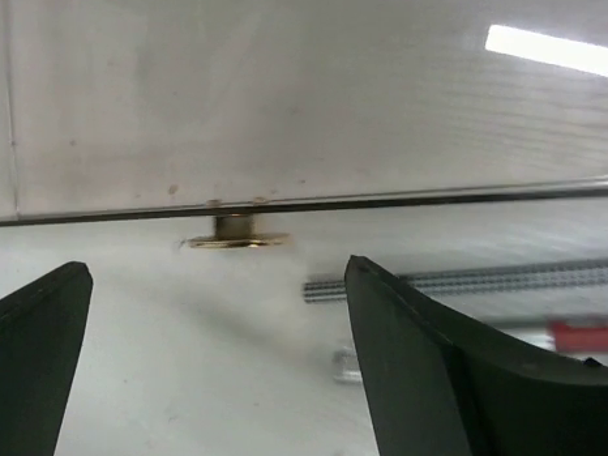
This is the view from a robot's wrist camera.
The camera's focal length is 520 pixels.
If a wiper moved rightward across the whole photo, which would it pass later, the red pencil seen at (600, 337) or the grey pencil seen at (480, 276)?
The red pencil
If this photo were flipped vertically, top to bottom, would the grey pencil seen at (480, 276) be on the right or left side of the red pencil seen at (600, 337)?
Left
